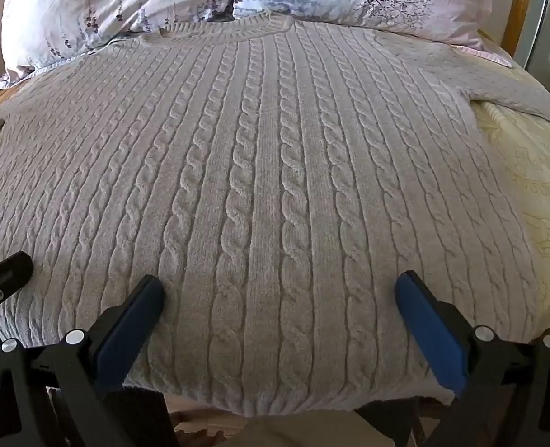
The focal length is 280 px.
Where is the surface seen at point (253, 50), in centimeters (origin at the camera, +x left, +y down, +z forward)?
(2.4, -18.2, 25.3)

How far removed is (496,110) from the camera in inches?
7.82

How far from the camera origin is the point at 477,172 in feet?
0.474

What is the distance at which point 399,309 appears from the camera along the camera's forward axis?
103mm

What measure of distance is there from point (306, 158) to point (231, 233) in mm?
62

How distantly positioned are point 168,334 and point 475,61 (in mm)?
485

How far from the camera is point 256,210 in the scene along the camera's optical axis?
13.3cm

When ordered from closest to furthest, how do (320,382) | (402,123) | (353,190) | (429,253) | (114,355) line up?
(114,355), (320,382), (429,253), (353,190), (402,123)

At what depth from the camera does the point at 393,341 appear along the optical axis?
0.098 meters

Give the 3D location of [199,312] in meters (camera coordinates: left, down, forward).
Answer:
(0.030, 0.037, 0.106)

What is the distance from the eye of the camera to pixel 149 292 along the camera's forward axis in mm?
99

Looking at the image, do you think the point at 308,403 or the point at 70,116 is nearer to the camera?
the point at 308,403

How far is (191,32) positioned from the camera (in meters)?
0.303

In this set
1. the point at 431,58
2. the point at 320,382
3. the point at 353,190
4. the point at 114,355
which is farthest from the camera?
the point at 431,58

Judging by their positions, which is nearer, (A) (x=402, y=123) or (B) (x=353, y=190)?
(B) (x=353, y=190)

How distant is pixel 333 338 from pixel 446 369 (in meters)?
0.047

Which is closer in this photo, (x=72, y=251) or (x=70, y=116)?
(x=72, y=251)

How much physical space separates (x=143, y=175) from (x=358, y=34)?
30.3 cm

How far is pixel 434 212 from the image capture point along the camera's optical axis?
13.0 cm

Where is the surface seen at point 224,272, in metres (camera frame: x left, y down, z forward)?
(0.021, 0.021, 0.116)

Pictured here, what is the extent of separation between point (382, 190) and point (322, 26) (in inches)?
10.87

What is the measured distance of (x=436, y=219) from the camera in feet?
0.418

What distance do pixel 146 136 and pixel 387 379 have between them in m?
0.197
